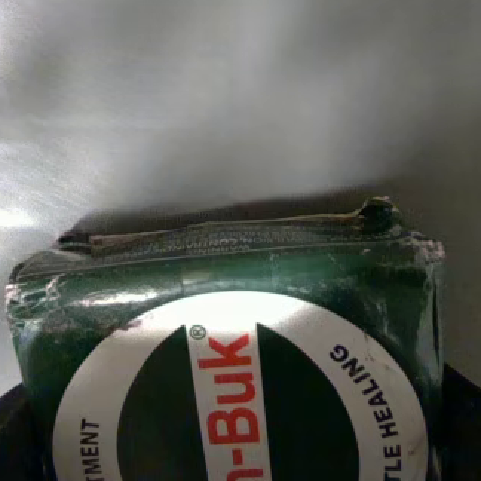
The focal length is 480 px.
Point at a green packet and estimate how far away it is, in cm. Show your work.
Location: (230, 360)
Opposite edges: (14, 339), (440, 339)
Span in pixels = 440 − 14 = 426 px
Physical span ≈ 6.0 cm
Distance = focal length × physical span ÷ span in pixels = 480 × 6.0 ÷ 426 = 6.8 cm
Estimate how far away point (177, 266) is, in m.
0.066
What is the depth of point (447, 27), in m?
0.082
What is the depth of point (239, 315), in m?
0.066
